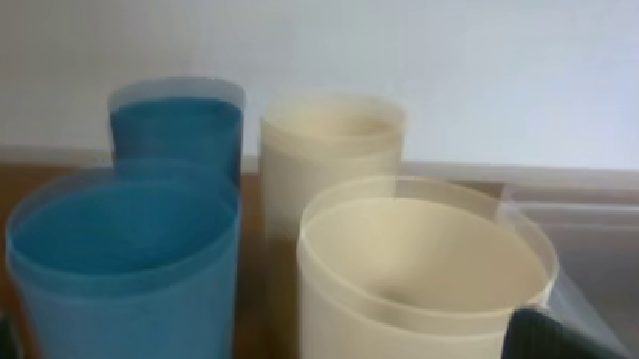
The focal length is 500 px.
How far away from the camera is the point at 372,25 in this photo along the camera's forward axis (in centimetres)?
59.0

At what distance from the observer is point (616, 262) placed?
0.48 m

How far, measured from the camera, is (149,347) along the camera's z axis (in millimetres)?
173

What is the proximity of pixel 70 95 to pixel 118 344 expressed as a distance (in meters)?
0.55

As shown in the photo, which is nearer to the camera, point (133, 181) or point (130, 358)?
point (130, 358)

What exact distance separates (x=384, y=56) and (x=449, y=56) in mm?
76

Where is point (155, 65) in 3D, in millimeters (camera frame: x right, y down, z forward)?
(-207, -143, 610)

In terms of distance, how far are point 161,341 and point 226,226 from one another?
59mm

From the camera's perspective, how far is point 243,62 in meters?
0.61

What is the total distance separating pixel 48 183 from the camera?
0.57 m

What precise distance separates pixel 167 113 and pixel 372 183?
6.27 inches

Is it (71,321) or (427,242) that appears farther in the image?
(427,242)

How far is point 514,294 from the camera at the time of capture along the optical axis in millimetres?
199

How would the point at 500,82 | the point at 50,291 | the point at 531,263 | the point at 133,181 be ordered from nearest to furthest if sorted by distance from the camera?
the point at 50,291
the point at 531,263
the point at 133,181
the point at 500,82

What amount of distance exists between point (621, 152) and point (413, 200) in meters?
0.54

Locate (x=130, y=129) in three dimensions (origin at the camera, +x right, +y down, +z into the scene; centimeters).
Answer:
(-11.2, -3.0, 28.7)

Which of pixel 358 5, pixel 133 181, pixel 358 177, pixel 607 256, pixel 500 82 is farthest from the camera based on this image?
pixel 500 82

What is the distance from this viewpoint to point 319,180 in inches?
10.94

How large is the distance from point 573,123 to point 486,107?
107 mm

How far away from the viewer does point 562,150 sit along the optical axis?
0.66m

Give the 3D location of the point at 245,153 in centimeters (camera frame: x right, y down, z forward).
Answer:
(-9.9, -3.4, 65.6)

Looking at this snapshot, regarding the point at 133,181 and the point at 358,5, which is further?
the point at 358,5

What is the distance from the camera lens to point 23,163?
0.62 meters
